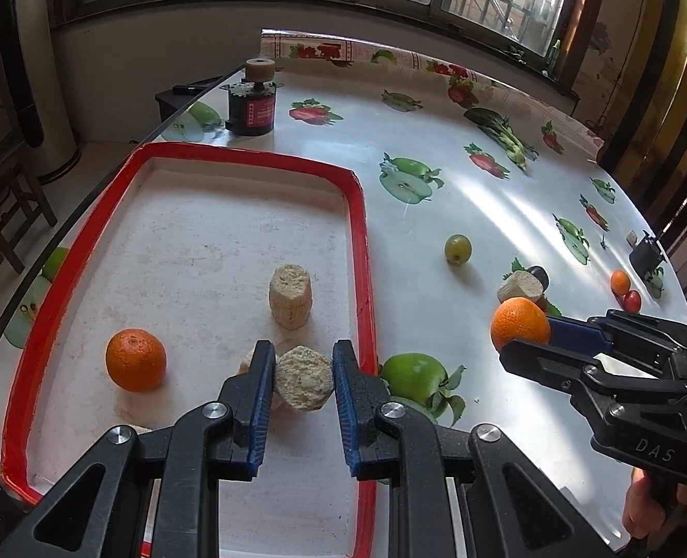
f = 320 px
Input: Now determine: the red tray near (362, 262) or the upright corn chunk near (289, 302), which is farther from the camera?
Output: The red tray
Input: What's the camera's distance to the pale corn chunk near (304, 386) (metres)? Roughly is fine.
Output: 0.11 metres
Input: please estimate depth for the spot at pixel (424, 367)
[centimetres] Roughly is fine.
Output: 21 centimetres
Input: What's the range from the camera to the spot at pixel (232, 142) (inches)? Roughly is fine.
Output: 13 inches
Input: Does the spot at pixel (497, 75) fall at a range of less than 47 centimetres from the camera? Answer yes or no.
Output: No
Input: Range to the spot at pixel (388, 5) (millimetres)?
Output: 985 millimetres
